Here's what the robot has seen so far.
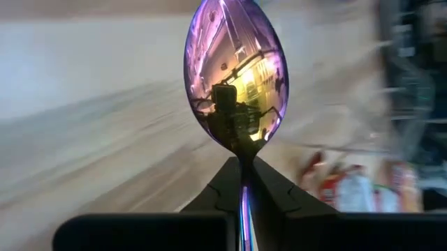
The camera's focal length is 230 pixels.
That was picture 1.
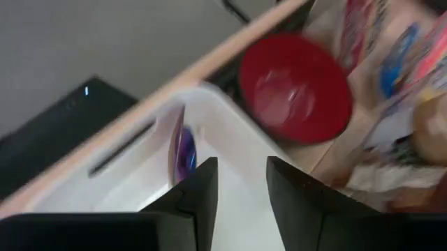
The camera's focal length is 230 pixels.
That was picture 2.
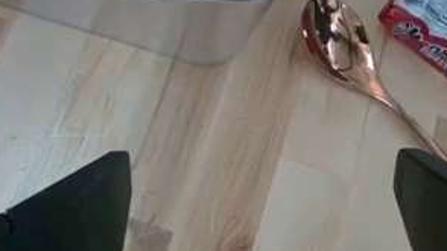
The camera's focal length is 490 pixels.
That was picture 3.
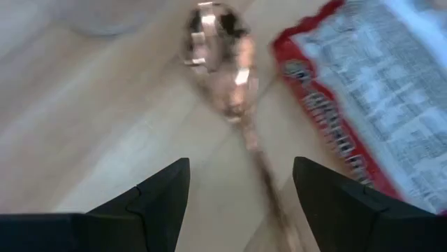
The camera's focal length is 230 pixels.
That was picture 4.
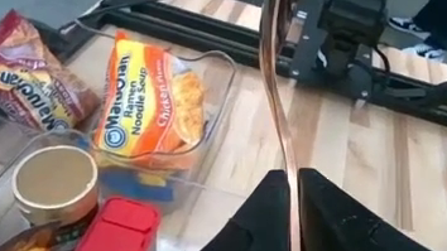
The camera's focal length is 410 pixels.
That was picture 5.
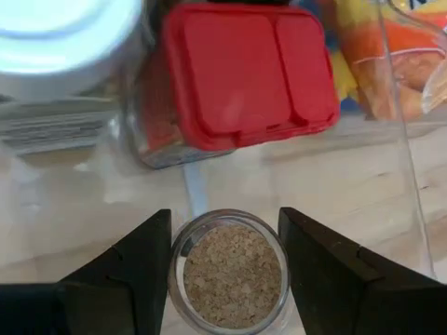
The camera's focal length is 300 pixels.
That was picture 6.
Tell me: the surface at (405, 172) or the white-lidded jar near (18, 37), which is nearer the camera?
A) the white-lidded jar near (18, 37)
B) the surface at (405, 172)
A)
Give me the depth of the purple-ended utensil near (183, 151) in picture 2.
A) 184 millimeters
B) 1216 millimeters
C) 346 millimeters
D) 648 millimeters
A)
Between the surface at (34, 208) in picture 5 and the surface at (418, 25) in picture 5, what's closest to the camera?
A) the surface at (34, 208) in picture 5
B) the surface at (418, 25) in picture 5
A)
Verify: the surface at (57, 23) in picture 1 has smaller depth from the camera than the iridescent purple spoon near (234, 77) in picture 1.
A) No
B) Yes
A)
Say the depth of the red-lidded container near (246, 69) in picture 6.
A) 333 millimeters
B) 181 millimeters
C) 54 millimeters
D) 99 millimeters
D)
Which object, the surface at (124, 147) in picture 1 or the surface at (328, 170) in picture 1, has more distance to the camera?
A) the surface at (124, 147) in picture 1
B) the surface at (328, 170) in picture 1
B)
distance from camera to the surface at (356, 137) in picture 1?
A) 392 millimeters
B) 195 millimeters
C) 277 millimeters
A)
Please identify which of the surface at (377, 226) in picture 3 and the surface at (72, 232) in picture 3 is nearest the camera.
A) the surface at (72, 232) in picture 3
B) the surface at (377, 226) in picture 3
A)
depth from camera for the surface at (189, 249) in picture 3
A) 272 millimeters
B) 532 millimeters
A)
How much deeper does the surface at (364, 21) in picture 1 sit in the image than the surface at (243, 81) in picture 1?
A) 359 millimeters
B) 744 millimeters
A)
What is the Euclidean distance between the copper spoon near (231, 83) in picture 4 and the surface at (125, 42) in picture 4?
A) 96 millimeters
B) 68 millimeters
B)
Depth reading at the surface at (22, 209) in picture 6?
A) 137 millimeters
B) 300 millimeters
A)
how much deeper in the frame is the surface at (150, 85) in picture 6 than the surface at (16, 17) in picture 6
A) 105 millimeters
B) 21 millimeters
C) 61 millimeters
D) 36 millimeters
C)
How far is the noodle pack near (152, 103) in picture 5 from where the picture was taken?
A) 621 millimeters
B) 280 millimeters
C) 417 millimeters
C)
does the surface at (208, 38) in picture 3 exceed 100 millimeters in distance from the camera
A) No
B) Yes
B)
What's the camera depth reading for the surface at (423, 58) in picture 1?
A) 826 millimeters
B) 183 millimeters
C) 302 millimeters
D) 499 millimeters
D)
